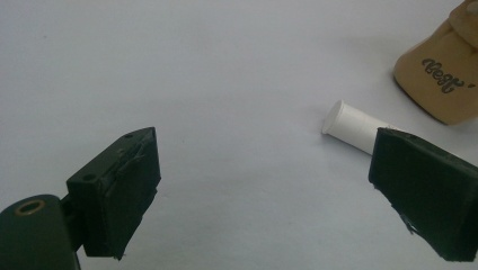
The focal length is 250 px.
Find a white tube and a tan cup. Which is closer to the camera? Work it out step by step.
White tube: at (348, 124), depth ≈ 16.5 cm
Tan cup: at (435, 73), depth ≈ 19.3 cm
Depths: 16.5 < 19.3
Closer to the camera: white tube
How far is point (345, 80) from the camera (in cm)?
22.2
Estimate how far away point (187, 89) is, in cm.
18.7
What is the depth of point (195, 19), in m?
0.24
